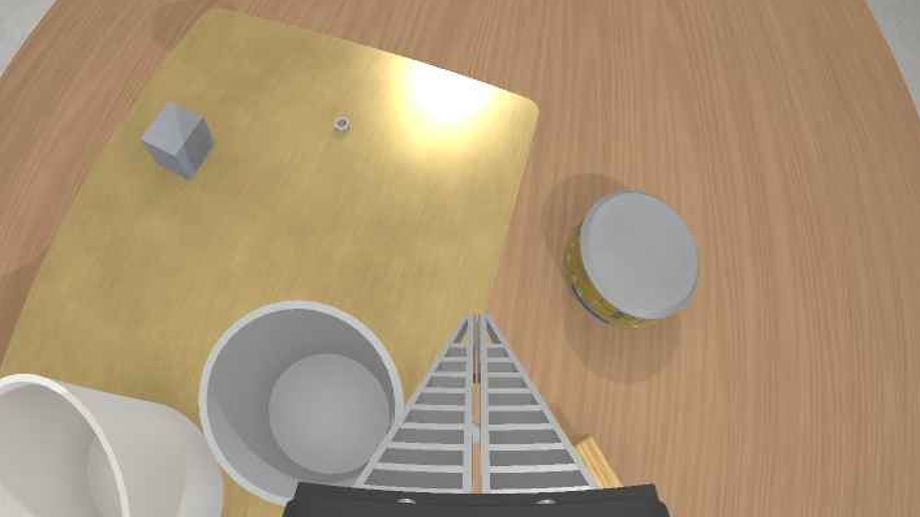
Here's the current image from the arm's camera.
(1) In the end effector's frame, where vertically is the mug seen at (299,399) compared with the gripper's line of pointing?
Solution: Offset is 7.0 centimeters down.
(2) Robot, how far forward along the gripper's axis is the mug seen at (299,399) from your fingertips?
Solution: 1.7 centimeters forward.
(3) Fingertips to the mug seen at (74,469), what's the distance?
Solution: Close to 24.0 centimeters.
